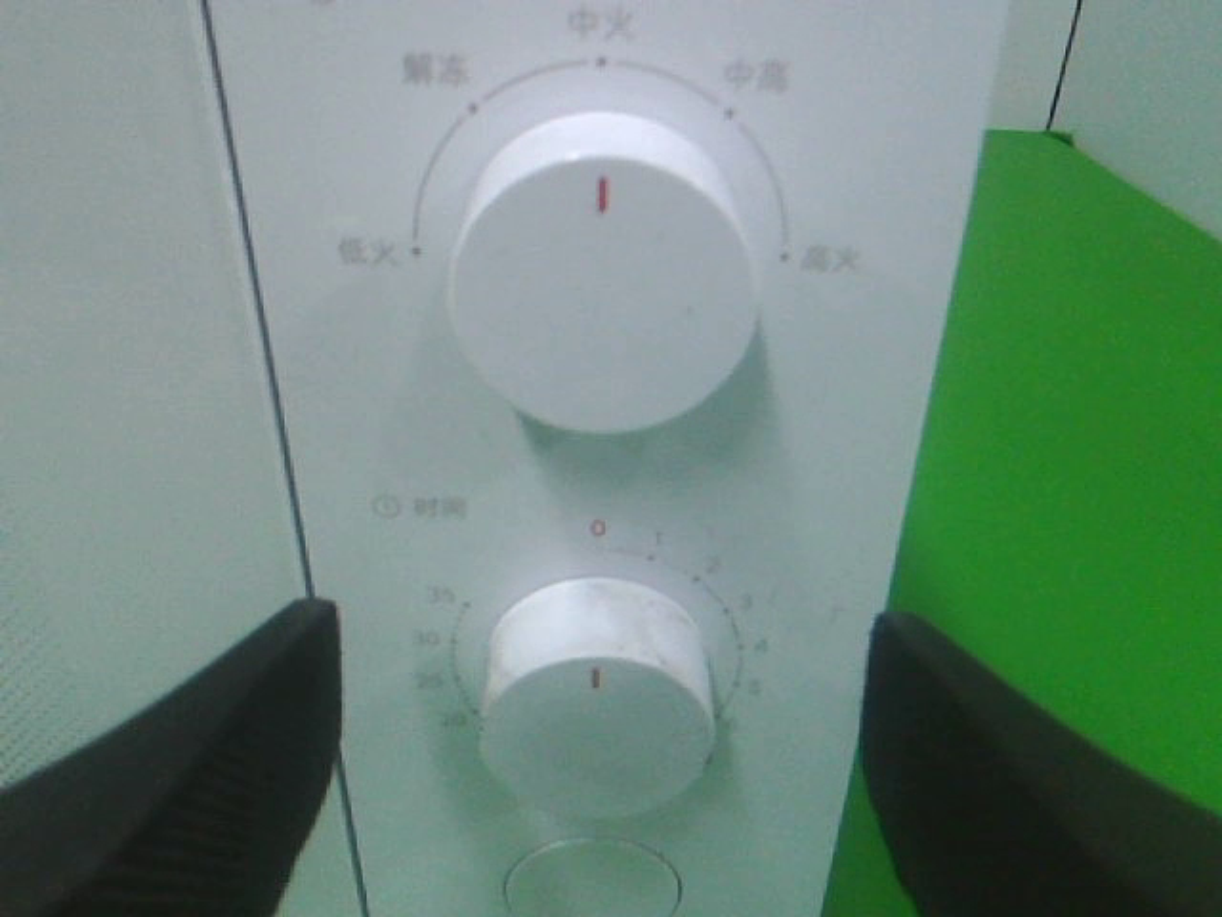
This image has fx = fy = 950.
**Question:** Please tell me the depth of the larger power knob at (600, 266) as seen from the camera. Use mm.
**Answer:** 108mm.

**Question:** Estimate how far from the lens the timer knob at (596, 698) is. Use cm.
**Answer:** 14.2cm.

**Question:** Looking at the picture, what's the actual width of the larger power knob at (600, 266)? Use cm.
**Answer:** 3.4cm.

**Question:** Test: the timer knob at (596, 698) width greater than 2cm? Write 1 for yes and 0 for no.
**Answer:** 1

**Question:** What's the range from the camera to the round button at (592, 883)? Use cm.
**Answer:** 19.0cm.

